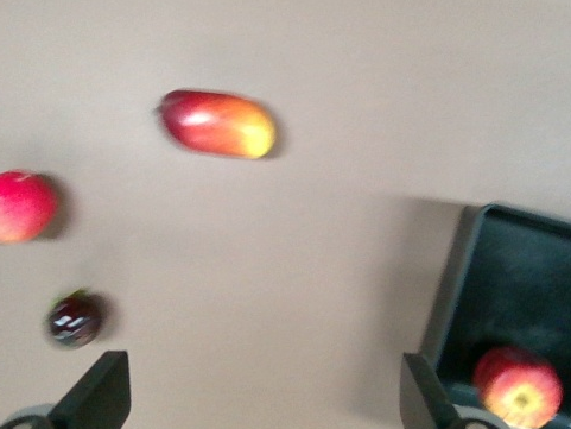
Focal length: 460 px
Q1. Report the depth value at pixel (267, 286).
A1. Approx. 51.6 centimeters.

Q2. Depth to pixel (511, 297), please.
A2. Approx. 47.1 centimeters.

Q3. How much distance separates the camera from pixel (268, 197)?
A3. Approx. 50.4 centimeters.

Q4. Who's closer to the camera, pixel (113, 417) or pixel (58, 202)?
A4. Pixel (113, 417).

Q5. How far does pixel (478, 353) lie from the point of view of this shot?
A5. Approx. 48.4 centimeters.

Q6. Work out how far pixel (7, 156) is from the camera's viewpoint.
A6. Approx. 55.4 centimeters.

